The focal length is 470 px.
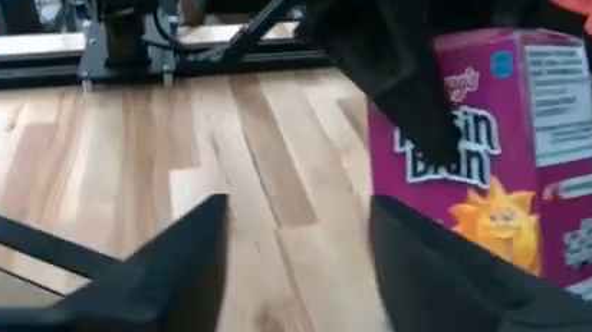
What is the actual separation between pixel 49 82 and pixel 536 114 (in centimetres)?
61.7

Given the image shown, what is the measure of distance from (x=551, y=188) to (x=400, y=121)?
55 mm

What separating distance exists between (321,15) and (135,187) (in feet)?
1.11

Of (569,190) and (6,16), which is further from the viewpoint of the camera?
(6,16)

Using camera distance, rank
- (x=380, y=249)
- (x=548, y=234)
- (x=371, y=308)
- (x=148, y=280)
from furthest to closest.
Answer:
(x=371, y=308) > (x=548, y=234) > (x=380, y=249) > (x=148, y=280)

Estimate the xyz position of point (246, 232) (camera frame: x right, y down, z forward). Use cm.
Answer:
(-4.6, 6.0, 42.8)

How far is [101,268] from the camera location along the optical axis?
16.1 cm

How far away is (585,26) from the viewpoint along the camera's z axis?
263.4 centimetres

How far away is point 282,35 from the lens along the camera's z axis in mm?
756

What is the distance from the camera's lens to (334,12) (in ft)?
0.59

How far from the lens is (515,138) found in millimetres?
154

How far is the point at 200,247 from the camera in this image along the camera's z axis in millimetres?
76

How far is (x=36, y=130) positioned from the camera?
1.724 ft

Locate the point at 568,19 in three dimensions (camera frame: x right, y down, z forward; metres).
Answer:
(1.642, -0.890, 2.867)

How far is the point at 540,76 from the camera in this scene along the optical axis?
0.508ft

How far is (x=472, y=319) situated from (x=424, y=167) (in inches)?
4.76

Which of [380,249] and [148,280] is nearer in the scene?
[148,280]

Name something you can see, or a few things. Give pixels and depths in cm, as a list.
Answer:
- held box (512,170): 15.6 cm
